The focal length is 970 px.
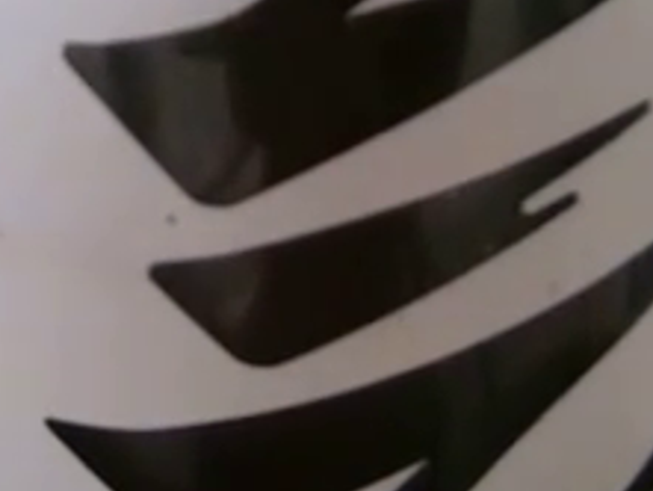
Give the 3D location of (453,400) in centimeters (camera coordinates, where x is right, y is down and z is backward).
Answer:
(0.8, 1.0, -6.5)

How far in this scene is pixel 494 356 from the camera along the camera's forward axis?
0.211 ft

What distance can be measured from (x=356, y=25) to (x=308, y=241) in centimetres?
1.3

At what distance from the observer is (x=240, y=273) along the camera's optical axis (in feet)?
0.191

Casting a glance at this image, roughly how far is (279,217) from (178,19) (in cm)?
1.3

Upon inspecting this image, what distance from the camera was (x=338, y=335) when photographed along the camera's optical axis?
0.061m

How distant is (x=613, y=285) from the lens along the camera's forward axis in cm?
6.5

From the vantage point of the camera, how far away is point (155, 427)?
0.063 metres

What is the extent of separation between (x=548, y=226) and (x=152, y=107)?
0.083 ft

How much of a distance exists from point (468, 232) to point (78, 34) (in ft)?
0.085

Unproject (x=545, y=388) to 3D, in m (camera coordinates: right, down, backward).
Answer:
(0.014, 0.010, -0.067)

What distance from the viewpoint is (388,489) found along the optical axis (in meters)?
0.067

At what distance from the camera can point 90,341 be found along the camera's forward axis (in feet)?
0.198

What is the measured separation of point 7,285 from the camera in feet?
0.196

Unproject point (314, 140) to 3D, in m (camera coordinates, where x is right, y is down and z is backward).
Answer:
(-0.001, -0.006, -0.056)

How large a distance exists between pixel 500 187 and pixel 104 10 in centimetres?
2.5

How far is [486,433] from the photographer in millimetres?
67
